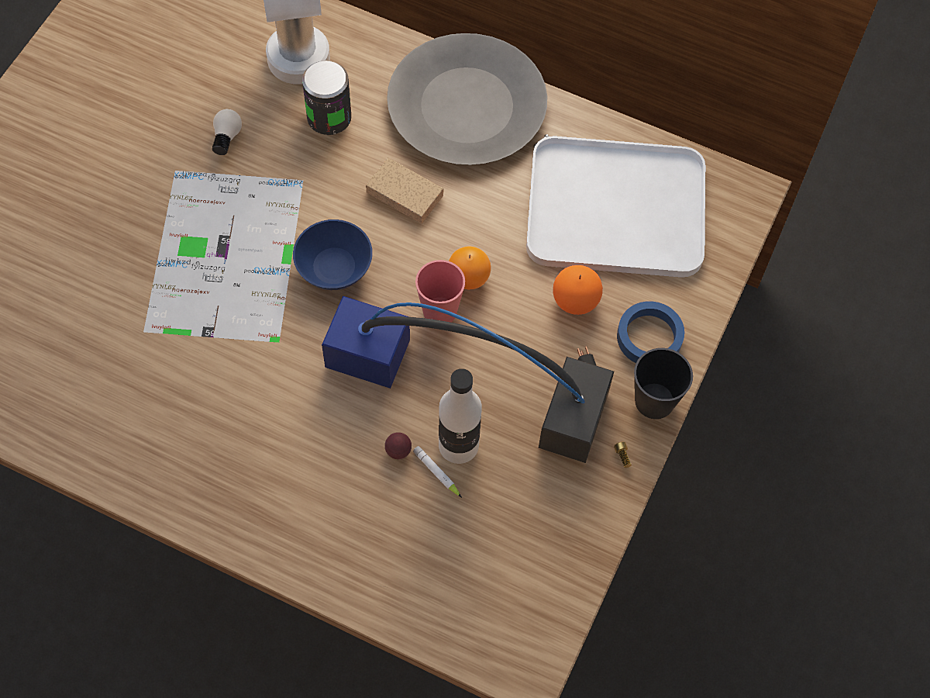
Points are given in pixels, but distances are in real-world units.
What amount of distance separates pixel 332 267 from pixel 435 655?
2.094ft

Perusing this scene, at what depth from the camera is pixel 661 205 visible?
92.80 inches

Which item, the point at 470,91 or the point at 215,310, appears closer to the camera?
the point at 215,310

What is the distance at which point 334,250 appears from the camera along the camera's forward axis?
7.563 feet

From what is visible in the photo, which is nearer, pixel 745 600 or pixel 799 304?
pixel 745 600

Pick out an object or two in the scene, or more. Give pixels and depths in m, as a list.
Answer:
- marker [435, 470]: 2.134 m
- ball [397, 445]: 2.122 m

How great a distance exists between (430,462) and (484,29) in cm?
107.7

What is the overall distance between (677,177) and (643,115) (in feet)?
1.680

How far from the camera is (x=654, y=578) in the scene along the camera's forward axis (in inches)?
113.86

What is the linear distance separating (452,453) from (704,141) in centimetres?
103.4

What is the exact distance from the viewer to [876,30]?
3.517 m

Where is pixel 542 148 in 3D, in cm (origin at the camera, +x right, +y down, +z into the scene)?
(12.9, -33.1, 240.2)

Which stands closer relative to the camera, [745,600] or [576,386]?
[576,386]

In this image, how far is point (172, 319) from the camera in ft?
7.380

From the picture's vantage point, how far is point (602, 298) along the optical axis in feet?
7.488

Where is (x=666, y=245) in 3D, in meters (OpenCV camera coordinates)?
(0.321, -0.165, 2.324)

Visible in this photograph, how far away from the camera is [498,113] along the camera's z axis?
7.973 ft

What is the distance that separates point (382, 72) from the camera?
2.468 meters
